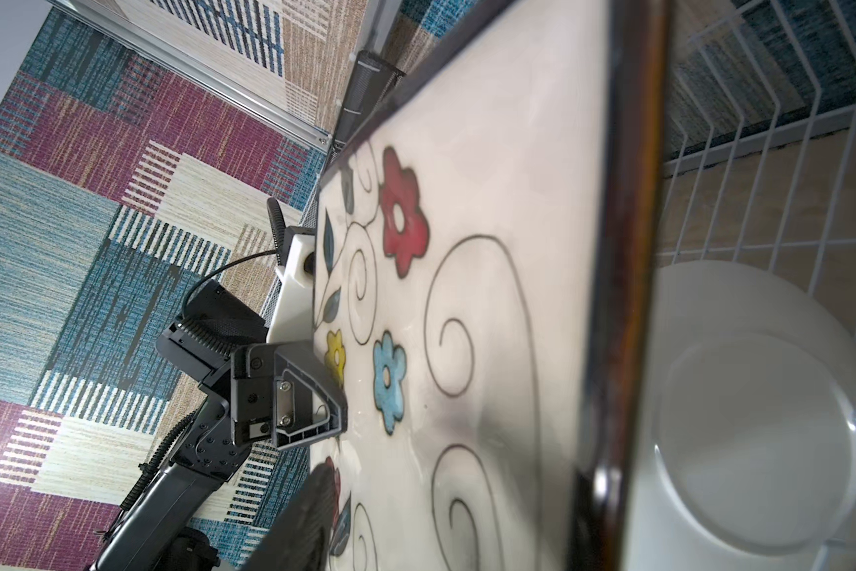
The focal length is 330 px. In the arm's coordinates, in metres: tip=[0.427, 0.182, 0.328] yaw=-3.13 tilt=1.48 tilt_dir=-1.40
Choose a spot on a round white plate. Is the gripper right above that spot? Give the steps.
Round white plate: at (759, 476)
Spot straight below the gripper: (443, 493)
Error right in the image ≈ 0.022 m
Error up in the image ≈ 0.041 m
Image right, in the arm's axes = (cos(yaw), sin(yaw)) = (cos(-3.13), sin(-3.13)) = (-1.000, -0.012)
Image up, in the arm's axes = (-sin(yaw), cos(yaw)) = (0.012, -1.000)
Move = error right * image right + error up * image up = 0.022 * (-1.000, -0.012) + 0.041 * (0.012, -1.000) = (-0.022, -0.041) m
New position = tip + move = (0.427, 0.182) + (-0.022, -0.041) = (0.405, 0.141) m
Length of the move = sqrt((-0.022)^2 + (-0.041)^2) = 0.047 m
Lined up (within 0.02 m)? 0.047 >= 0.02, so no
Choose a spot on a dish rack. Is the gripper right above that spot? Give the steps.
Dish rack: at (779, 163)
Spot straight below the gripper: (443, 493)
Error right in the image ≈ 0.176 m
Error up in the image ≈ 0.268 m
Image right, in the arm's axes = (cos(yaw), sin(yaw)) = (cos(-3.13), sin(-3.13)) = (-1.000, -0.012)
Image up, in the arm's axes = (-sin(yaw), cos(yaw)) = (0.012, -1.000)
Move = error right * image right + error up * image up = 0.176 * (-1.000, -0.012) + 0.268 * (0.012, -1.000) = (-0.173, -0.270) m
New position = tip + move = (0.427, 0.182) + (-0.173, -0.270) = (0.254, -0.088) m
Length of the move = sqrt((-0.173)^2 + (-0.270)^2) = 0.321 m
Lined up (within 0.02 m)? 0.321 >= 0.02, so no
